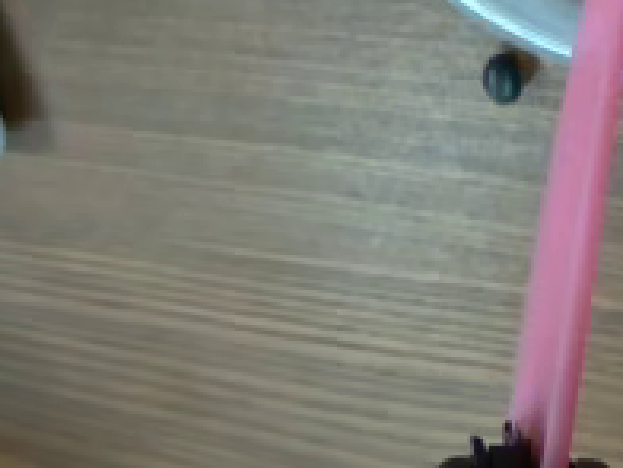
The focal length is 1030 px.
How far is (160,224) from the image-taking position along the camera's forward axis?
0.302 m

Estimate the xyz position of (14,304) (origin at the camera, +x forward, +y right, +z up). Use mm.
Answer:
(371, -94, -22)

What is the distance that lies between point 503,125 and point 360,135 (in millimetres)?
37

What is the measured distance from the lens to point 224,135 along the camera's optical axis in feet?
0.867

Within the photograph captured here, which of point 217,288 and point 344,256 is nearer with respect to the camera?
point 344,256

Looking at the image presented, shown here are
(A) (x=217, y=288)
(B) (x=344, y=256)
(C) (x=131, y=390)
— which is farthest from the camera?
(C) (x=131, y=390)

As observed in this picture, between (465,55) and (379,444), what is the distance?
0.464 feet

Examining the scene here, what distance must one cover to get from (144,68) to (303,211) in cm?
5.2

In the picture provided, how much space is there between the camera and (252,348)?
1.036ft

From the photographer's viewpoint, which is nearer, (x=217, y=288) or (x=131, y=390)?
(x=217, y=288)

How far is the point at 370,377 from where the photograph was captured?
0.295 metres

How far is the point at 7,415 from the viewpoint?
42.7 centimetres

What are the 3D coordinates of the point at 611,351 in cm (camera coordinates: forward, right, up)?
(23.9, 7.1, -2.8)

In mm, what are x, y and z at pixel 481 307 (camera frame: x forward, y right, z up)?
(254, 42, -18)

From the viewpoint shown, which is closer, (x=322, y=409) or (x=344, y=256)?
(x=344, y=256)

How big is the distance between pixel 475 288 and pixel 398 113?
0.164 feet

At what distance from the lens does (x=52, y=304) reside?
358 mm

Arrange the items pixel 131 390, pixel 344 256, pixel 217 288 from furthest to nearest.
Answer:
pixel 131 390, pixel 217 288, pixel 344 256

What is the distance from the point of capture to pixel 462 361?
271 millimetres

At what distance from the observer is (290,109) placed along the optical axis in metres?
0.247

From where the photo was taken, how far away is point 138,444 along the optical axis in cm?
38.7

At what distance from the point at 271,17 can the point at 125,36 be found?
1.81 inches

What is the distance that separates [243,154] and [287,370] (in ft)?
0.252
